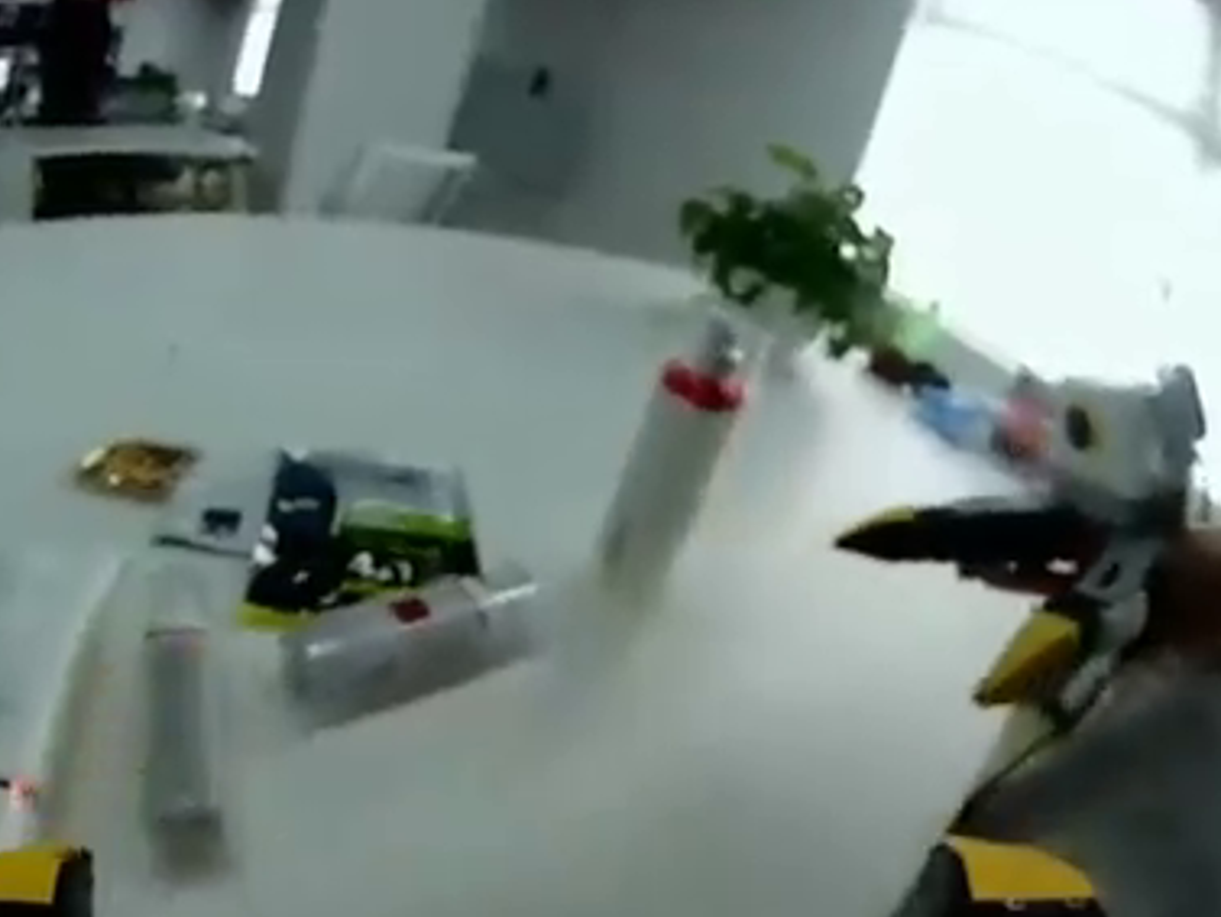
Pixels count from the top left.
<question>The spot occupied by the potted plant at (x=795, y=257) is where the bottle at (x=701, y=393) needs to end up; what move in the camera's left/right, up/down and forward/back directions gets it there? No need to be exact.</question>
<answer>0.32m right, 0.35m up, 0.58m forward</answer>
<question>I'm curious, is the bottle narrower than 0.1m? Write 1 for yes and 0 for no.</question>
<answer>1</answer>
